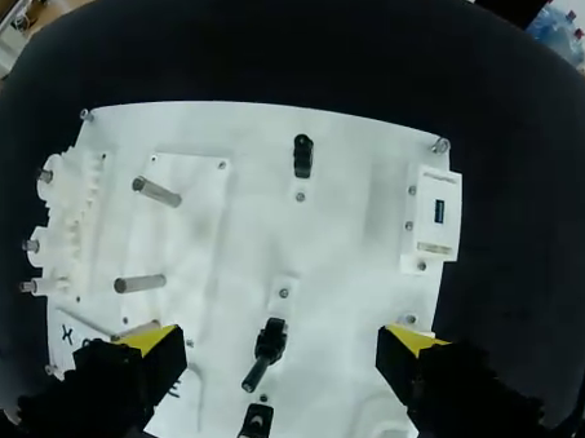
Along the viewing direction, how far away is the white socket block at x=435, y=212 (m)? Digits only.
0.132
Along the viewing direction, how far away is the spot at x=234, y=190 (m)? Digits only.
0.162
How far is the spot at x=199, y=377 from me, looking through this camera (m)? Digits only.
0.146
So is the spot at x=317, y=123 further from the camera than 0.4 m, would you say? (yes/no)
No
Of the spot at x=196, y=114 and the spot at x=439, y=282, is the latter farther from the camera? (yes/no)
No
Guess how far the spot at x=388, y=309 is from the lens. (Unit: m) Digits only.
0.146
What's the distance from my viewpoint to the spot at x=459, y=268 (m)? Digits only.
0.154
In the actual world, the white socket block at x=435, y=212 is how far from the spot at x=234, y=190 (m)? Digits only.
0.116
